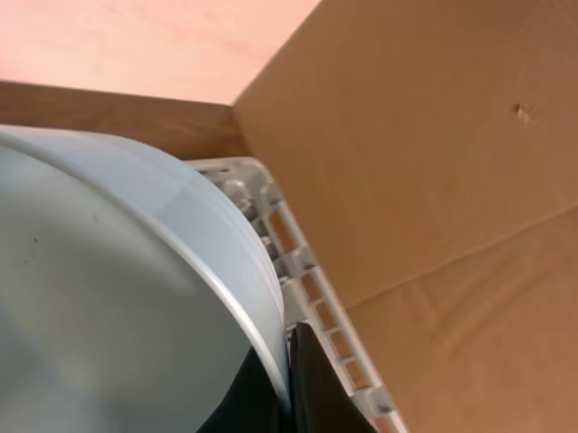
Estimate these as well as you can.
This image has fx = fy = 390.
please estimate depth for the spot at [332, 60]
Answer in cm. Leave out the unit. 55.8
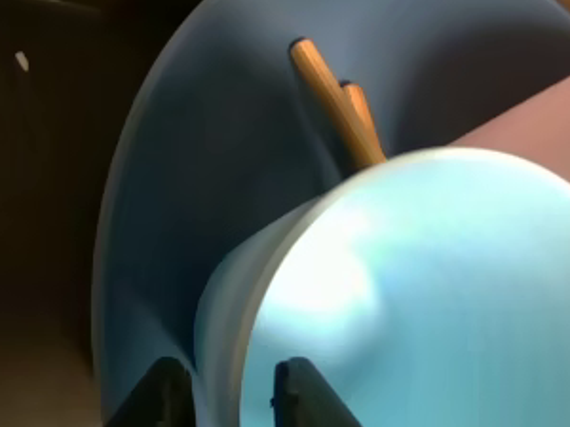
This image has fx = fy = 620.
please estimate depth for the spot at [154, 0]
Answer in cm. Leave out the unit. 17.9
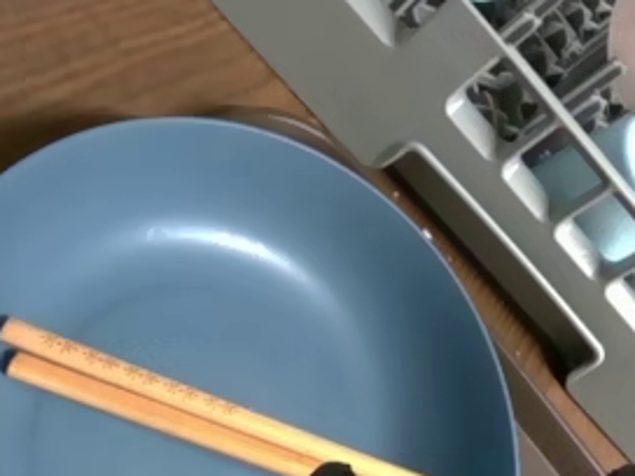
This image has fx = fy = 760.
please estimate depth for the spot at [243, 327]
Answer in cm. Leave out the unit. 30.0
